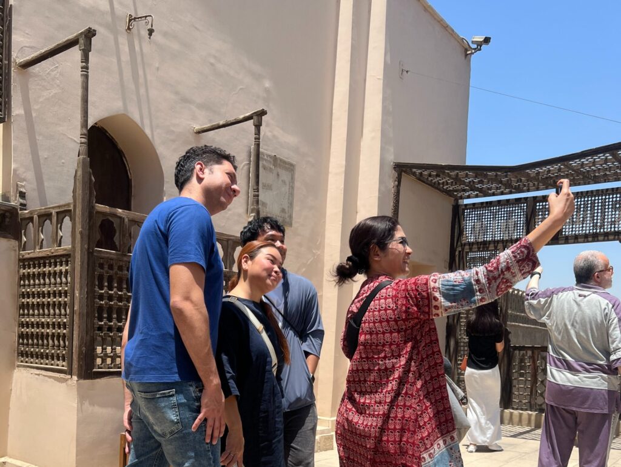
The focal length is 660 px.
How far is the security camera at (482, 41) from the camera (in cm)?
1110.2
